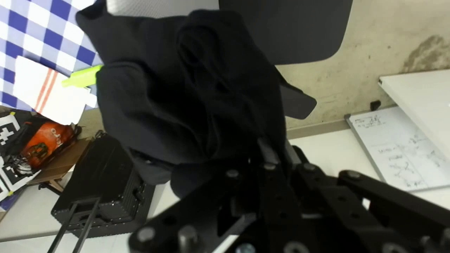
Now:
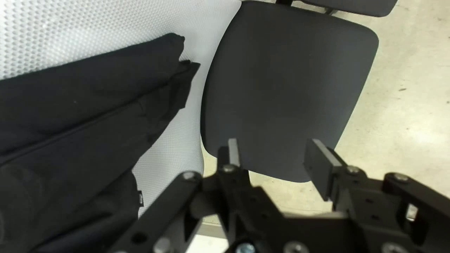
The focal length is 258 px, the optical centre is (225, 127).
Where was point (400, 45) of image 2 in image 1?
out of view
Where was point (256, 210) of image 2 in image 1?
on the gripper
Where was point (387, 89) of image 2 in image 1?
out of view
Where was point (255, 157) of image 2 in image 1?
[277, 50]
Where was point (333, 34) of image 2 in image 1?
out of view
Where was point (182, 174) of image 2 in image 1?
on the gripper
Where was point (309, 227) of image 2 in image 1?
on the gripper
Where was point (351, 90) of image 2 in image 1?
out of view
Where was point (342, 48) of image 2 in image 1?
out of view
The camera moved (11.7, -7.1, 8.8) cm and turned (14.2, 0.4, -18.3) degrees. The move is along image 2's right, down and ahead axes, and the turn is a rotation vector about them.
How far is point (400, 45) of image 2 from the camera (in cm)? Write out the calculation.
Same point in image 1: out of view, so can't triangulate
Depth ≈ 116.1 cm
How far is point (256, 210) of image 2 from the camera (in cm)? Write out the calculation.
Same point in image 1: it moves with the camera, so can't triangulate
Depth ≈ 9.1 cm
